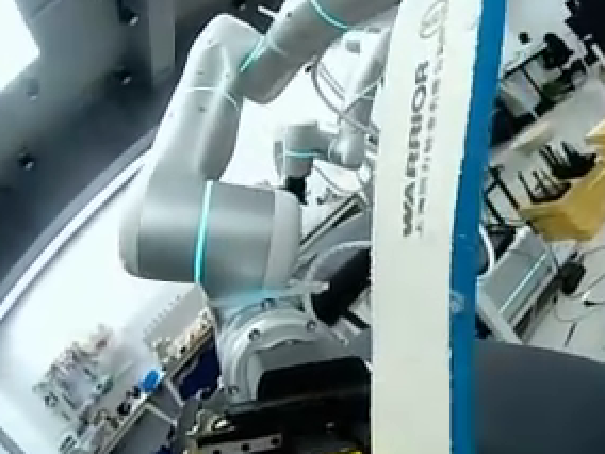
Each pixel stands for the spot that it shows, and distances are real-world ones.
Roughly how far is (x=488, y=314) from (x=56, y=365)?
4551mm

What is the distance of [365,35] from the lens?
1421mm

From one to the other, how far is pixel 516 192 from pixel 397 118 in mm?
2524

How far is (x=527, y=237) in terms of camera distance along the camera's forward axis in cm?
171.8

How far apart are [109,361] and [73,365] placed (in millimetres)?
449

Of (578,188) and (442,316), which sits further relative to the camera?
(578,188)

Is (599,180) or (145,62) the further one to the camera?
(145,62)

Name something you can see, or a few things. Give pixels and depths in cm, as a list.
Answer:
- upright insole (435,250): 10.1 cm

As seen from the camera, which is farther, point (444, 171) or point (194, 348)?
point (194, 348)

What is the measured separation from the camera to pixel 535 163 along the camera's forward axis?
257.0 centimetres

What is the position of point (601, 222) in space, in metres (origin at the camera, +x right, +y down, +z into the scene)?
(1.461, -0.083, 1.893)

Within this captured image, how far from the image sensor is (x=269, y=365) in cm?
24.1

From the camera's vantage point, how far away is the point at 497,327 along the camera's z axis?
157.1 cm

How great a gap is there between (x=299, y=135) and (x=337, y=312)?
0.578 metres

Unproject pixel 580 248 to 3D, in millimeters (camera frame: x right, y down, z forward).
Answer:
(1321, 56, 1877)

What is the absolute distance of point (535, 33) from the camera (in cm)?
531.2

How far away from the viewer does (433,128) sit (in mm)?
108

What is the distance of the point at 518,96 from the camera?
5238 mm
